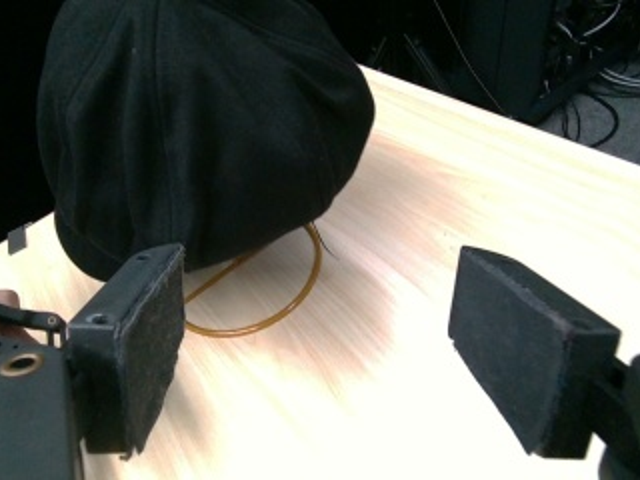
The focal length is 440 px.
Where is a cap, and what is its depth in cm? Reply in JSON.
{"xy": [203, 129], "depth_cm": 22.1}
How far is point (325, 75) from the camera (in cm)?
25.2
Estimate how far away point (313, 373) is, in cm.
33.1
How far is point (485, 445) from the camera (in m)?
0.270
